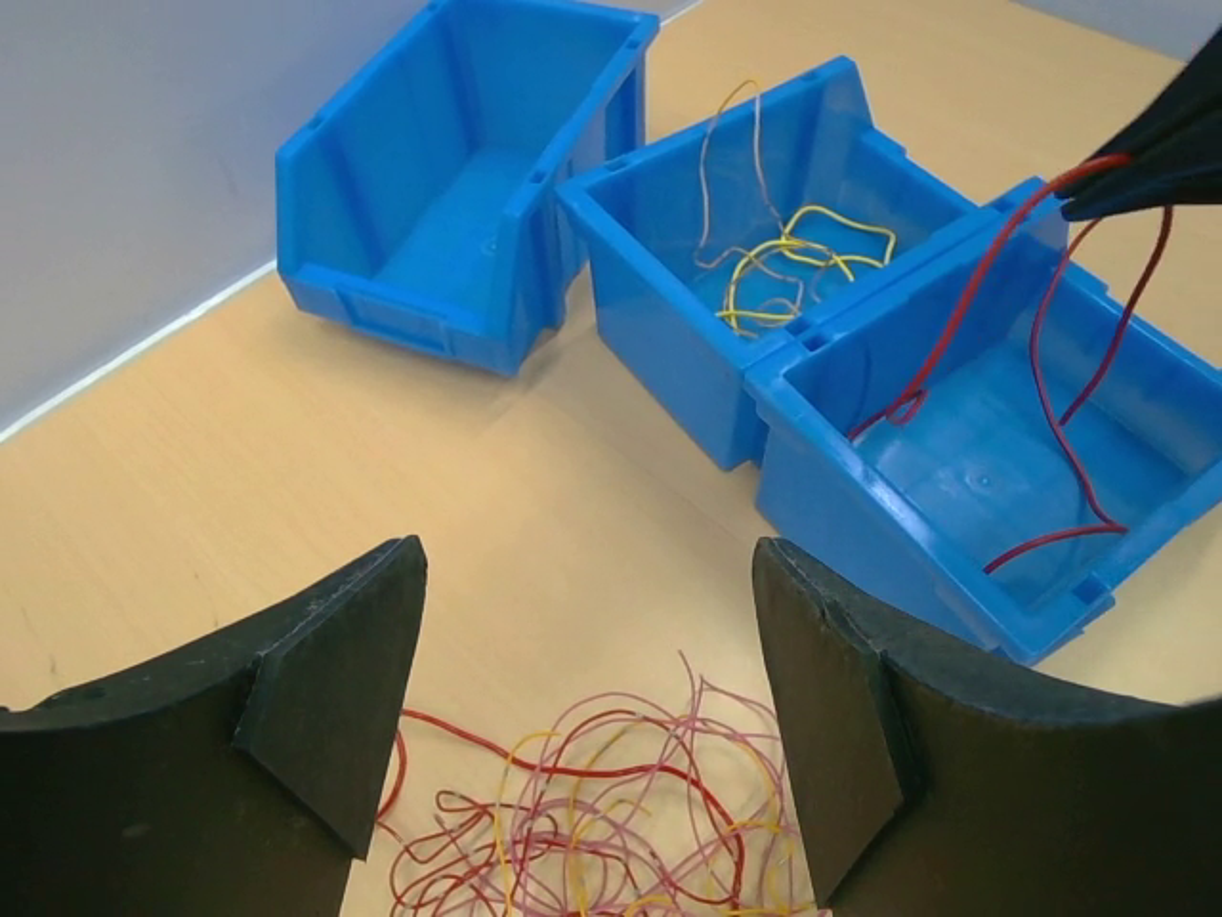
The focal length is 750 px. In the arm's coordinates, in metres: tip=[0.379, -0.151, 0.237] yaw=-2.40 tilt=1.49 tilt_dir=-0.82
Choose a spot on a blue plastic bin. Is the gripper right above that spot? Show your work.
Blue plastic bin: at (974, 449)
Spot straight below the gripper: (634, 787)
Offset right in the image ≈ 0.193 m
Offset up in the image ≈ 0.174 m
Image right, in the arm's axes = (cos(yaw), sin(yaw)) = (cos(-2.40), sin(-2.40)) = (-0.737, -0.675)
Image up, in the arm's axes = (-sin(yaw), cos(yaw)) = (0.675, -0.737)
Move = offset right · image right + offset up · image up = 0.193 · (-0.737, -0.675) + 0.174 · (0.675, -0.737) = (-0.025, -0.259) m
New position = tip + move = (0.379, -0.151) + (-0.025, -0.259) = (0.354, -0.410) m
Distance to move = √((-0.025)² + (-0.259)²) = 0.260 m
Lined up (within 0.02 m)? 0.260 ≥ 0.02, so no
